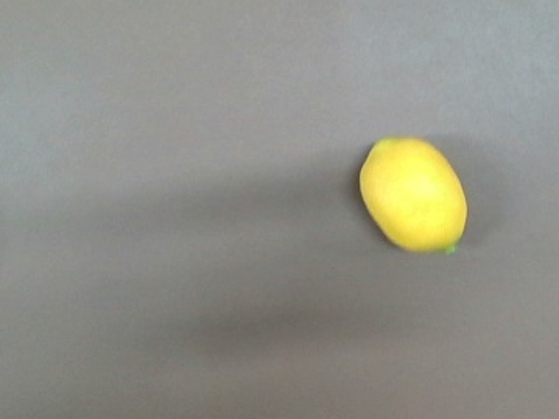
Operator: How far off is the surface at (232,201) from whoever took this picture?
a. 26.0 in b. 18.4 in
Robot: b.
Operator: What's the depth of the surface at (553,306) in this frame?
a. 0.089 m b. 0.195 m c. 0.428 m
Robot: c.
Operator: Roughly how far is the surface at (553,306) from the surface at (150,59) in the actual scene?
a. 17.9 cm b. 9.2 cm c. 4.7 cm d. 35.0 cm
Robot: d.
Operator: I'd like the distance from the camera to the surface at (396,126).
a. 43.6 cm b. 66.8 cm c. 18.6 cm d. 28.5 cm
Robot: a.
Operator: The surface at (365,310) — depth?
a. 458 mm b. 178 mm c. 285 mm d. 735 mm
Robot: a.
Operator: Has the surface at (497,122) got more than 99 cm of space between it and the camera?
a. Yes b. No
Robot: b.
